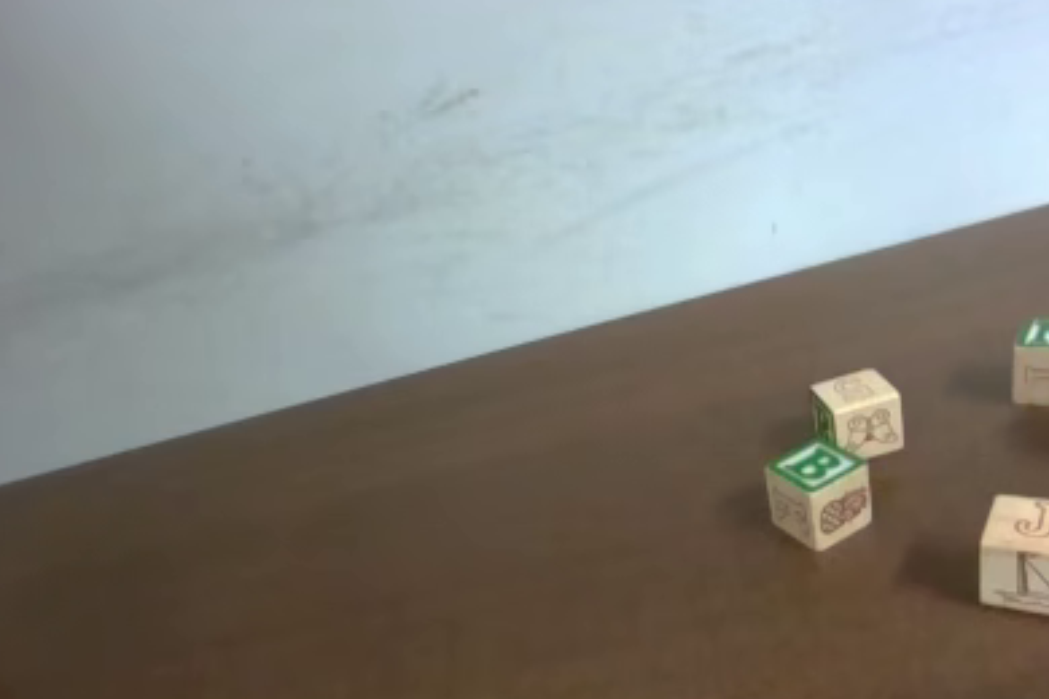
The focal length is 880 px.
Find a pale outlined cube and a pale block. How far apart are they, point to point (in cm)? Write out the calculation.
Pale outlined cube: pixel (819, 477), depth ≈ 35.6 cm
Pale block: pixel (1042, 530), depth ≈ 29.6 cm
Difference across the image ≈ 5.8 cm
Depth difference = 35.6 − 29.6 = 6.0 cm
Straight-line distance = √(difference across the image² + depth difference²) = √(5.8² + 6.0²) = 8.3 cm
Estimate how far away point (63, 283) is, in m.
0.616
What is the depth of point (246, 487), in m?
0.569
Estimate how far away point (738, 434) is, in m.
0.458
